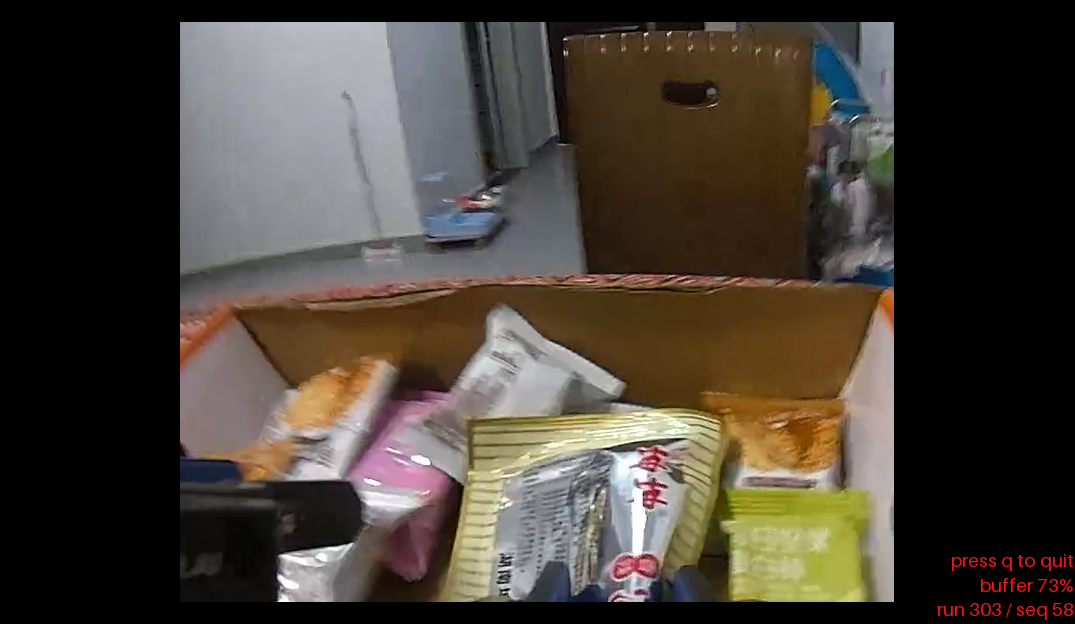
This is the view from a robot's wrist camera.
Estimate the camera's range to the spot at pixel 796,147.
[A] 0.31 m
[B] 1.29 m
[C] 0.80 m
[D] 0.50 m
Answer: [C]
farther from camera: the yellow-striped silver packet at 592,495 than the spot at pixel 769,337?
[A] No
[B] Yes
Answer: [A]
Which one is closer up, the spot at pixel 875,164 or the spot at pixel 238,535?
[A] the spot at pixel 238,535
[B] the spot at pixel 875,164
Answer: [A]
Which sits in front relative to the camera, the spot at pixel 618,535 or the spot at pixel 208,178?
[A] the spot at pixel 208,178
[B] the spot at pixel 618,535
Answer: [B]
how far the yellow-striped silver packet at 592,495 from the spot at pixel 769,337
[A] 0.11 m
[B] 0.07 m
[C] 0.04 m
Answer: [A]
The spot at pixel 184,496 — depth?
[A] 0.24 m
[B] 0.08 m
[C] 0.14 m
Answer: [B]
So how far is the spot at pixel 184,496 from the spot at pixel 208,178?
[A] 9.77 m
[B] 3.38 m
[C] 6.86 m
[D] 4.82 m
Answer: [B]
